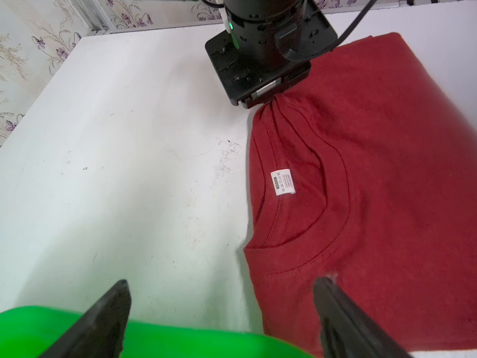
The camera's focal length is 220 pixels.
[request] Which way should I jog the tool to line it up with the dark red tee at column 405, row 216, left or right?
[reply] right
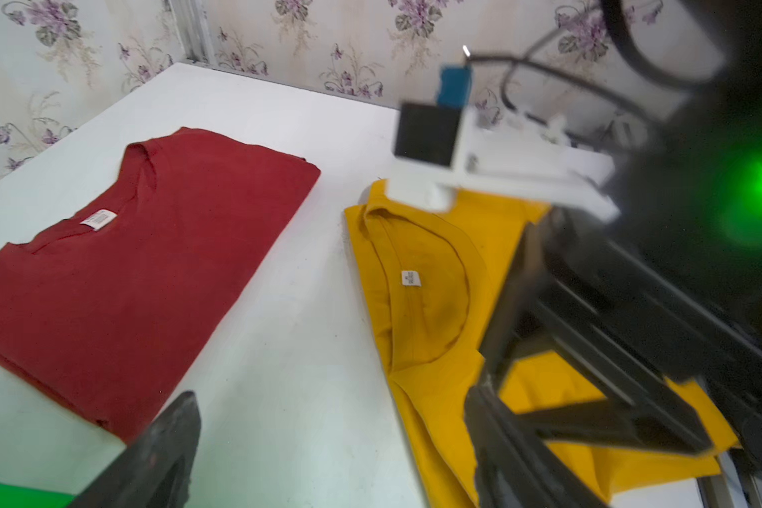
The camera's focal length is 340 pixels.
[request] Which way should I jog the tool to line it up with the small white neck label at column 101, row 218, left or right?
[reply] left
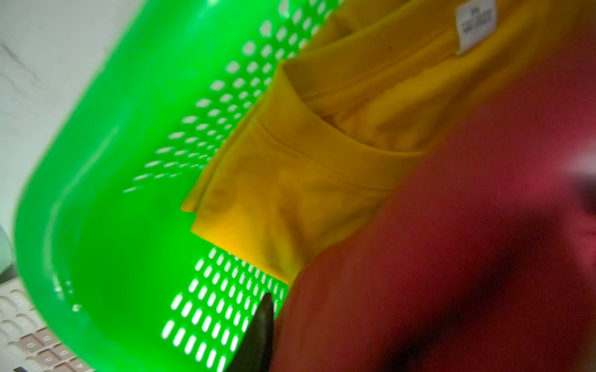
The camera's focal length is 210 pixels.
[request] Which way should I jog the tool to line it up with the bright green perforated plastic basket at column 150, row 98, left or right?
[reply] left
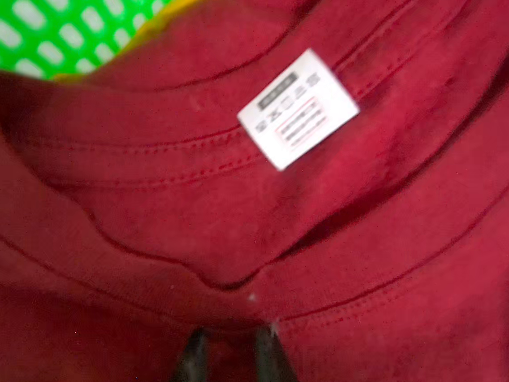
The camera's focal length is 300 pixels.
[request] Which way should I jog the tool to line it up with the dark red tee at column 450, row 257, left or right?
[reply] right
